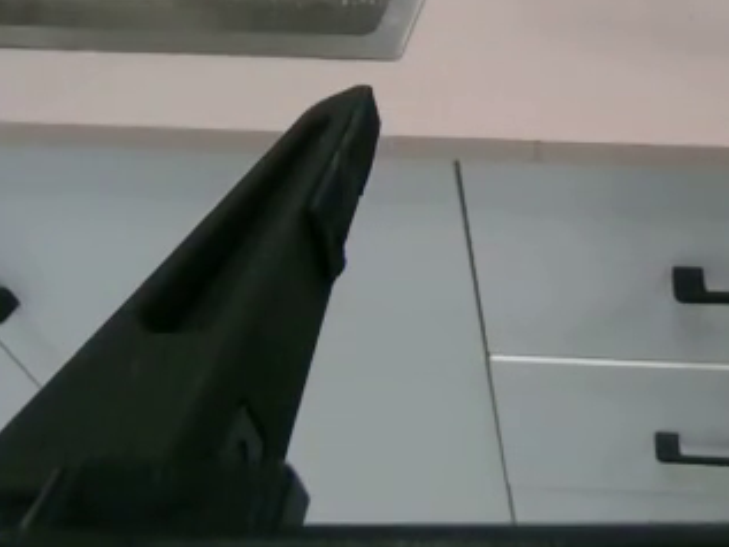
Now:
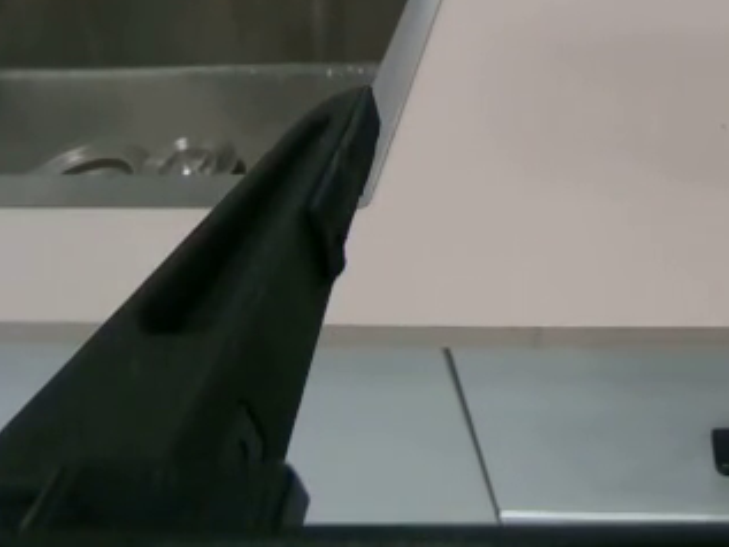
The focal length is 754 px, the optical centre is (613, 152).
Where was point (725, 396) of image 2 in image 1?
[684, 233]
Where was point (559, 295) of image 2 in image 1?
[554, 118]
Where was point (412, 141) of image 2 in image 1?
[433, 15]
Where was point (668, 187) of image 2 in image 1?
[643, 53]
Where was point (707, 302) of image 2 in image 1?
[671, 127]
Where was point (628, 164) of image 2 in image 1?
[612, 37]
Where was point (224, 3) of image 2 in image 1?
out of view
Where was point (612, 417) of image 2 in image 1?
[590, 245]
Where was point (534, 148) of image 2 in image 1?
[535, 23]
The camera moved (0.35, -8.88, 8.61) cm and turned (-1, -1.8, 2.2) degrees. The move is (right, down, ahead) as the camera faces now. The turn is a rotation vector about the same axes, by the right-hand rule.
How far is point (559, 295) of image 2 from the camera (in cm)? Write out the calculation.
Match in image 1: (554, 118)
Lens distortion: small
Without the rotation = (554, 118) rotated by (1, 1.8, -2.2) degrees = (576, 107)
Shift in y = 107 - 295 = -188 px
Pixels from centre = 107 - 152 = -45 px
Depth = (focal length * move down - pixels from centre * move ahead) / shift = (754 * (-8.88) - (-45) * 8.61) / (-188) = (-6695.52 - (-387.45)) / (-188) = -6308.07 / (-188) = 33.6 cm
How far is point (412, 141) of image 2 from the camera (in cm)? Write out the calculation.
Match in image 1: (433, 15)
Lens distortion: small
Without the rotation = (433, 15) rotated by (1, 1.8, -2.2) degrees = (452, 9)
Shift in y = 9 - 141 = -132 px
Pixels from centre = 9 - 152 = -143 px
Depth = (focal length * move down - pixels from centre * move ahead) / shift = (754 * (-8.88) - (-143) * 8.61) / (-132) = (-6695.52 - (-1231.23)) / (-132) = -5464.29 / (-132) = 41.4 cm
